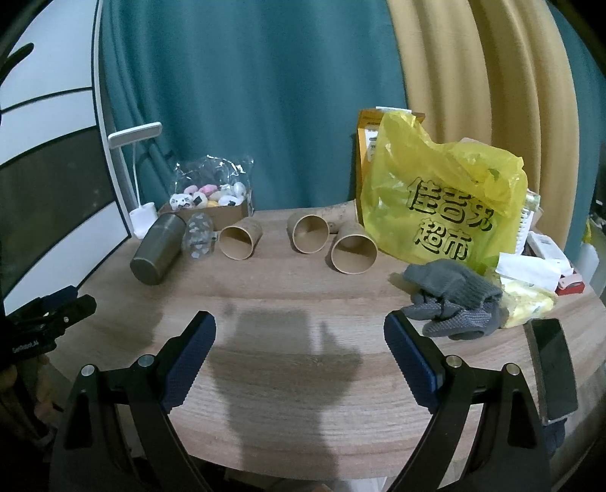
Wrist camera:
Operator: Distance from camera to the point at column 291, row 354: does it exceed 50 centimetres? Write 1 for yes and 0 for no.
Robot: 0
